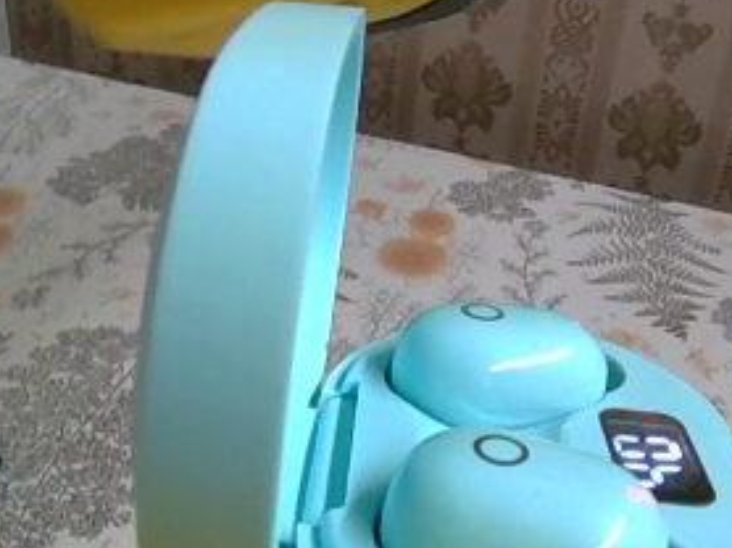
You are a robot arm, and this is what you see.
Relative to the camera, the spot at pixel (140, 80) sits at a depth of 84.1 cm.
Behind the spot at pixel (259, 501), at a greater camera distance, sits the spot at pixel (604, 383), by 3.3 cm.
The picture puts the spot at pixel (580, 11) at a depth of 68.3 cm.
